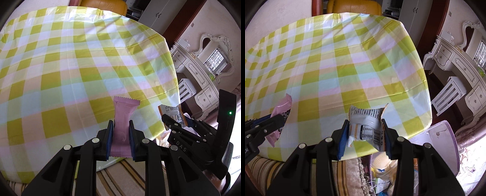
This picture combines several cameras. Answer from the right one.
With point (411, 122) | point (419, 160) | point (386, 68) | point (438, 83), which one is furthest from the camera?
point (438, 83)

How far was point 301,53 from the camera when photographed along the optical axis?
1.035 feet

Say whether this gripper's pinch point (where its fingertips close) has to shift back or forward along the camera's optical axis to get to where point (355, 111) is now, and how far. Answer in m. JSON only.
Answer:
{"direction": "back", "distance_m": 0.018}

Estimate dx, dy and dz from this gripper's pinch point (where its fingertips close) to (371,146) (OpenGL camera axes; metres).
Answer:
(0.011, -0.053, -0.031)

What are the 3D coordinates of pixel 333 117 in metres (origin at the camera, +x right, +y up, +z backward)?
(-0.067, -0.038, -0.183)

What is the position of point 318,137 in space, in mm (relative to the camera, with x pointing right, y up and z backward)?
(-91, -74, -155)

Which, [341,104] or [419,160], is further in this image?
[341,104]

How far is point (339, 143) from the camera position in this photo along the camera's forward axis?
2.89 inches

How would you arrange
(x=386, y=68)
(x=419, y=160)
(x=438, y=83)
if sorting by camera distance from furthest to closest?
(x=438, y=83), (x=386, y=68), (x=419, y=160)

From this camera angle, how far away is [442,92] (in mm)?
818

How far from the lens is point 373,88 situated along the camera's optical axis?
24.1 centimetres

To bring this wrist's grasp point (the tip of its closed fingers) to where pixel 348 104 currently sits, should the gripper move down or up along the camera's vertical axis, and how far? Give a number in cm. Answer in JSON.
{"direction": "up", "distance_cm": 2.4}

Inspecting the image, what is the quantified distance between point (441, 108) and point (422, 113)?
1.051 metres

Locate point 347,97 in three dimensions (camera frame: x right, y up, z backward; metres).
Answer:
(-0.040, 0.003, -0.215)

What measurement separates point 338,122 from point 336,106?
0.038 m

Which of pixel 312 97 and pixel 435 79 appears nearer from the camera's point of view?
pixel 312 97

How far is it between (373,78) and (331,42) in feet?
0.926

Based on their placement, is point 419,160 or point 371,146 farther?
point 371,146

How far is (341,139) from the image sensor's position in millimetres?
80

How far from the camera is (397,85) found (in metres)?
0.253

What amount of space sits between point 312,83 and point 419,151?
10.65 inches

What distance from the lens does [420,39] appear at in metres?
1.118

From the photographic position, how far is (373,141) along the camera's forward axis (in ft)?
0.303

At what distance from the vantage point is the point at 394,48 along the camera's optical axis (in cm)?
25.7

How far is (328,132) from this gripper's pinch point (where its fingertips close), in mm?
86

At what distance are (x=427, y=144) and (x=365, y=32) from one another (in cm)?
44.8

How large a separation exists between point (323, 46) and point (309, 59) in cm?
9.5
